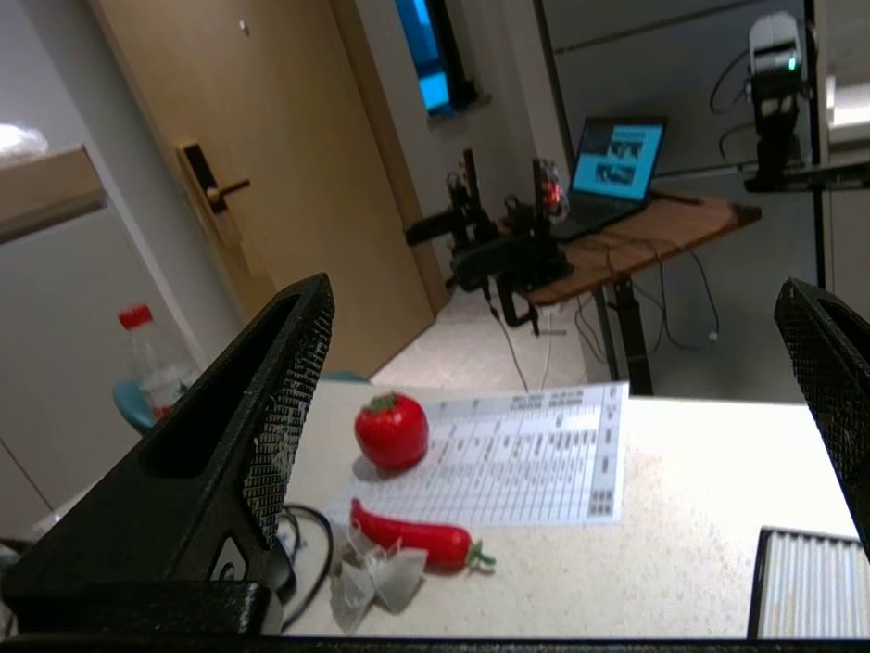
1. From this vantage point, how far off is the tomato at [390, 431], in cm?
60.8 centimetres
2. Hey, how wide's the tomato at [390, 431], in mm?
72 millimetres
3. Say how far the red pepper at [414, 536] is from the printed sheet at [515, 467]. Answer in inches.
5.1 inches
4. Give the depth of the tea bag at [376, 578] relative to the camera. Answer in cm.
47.1 centimetres
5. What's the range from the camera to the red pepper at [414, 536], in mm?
494 millimetres
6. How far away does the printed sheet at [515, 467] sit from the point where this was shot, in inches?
23.0 inches
